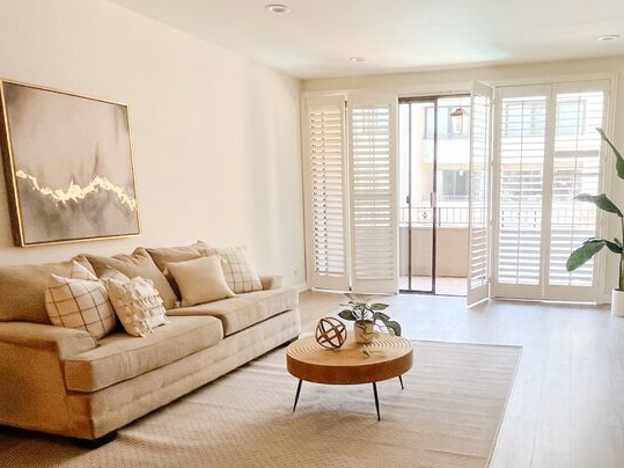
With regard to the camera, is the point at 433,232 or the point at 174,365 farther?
the point at 433,232

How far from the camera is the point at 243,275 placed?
15.6ft

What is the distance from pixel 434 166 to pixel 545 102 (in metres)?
1.49

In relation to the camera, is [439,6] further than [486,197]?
No

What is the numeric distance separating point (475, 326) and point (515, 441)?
249 centimetres

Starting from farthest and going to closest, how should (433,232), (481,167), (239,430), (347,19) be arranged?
(433,232) > (481,167) > (347,19) > (239,430)

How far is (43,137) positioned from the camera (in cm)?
396

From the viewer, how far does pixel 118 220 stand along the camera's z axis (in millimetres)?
4496

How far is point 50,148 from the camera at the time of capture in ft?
13.1

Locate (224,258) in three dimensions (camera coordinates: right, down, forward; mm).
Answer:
(-726, 238, 4749)

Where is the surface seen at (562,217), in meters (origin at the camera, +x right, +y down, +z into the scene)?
(2.94, -0.21, 5.80)

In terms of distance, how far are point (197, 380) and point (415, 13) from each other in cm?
329

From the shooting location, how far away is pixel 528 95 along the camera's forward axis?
5.93 metres

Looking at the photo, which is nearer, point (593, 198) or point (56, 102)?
point (56, 102)

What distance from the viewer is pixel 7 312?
329 centimetres

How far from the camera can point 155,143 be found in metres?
4.94

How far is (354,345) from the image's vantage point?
3255mm

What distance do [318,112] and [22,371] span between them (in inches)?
195

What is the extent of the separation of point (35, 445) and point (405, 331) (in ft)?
10.2

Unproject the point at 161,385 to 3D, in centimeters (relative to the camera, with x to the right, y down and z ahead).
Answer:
(-90, 94, 333)

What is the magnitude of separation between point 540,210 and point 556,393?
320cm

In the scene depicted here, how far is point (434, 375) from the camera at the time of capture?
12.2ft

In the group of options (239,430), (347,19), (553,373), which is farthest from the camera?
(347,19)
